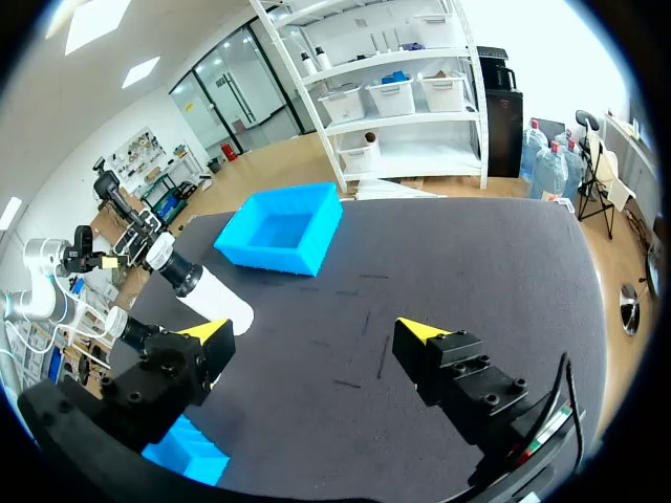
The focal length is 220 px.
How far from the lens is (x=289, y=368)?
27.5 centimetres

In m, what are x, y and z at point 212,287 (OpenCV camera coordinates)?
(-0.157, 0.060, 0.282)

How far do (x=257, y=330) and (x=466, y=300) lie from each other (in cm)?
32.0

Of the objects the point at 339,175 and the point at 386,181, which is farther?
the point at 339,175

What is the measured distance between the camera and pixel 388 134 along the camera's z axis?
1.572 meters

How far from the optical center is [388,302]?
29.0 centimetres

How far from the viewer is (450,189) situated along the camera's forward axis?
1310mm

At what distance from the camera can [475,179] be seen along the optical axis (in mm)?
1268

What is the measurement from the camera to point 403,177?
1.533 meters

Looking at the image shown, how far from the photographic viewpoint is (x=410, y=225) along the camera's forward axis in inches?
14.16

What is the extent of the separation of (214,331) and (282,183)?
8.406ft

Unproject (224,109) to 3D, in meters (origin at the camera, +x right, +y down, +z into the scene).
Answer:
(-1.998, -2.758, 3.556)

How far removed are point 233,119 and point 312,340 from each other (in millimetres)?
4746

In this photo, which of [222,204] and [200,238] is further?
[222,204]

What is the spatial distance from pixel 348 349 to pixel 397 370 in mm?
71

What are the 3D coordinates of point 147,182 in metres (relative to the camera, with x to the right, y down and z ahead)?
(-3.570, -1.270, 3.313)

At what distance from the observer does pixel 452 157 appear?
1.300m

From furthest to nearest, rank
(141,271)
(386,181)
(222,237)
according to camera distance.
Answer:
(141,271) → (386,181) → (222,237)

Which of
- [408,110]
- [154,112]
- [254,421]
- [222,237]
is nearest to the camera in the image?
[254,421]

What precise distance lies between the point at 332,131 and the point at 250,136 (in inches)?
135.44

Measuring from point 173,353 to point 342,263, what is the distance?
0.317 meters

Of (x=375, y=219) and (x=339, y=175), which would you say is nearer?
(x=375, y=219)

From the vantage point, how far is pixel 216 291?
0.287 metres
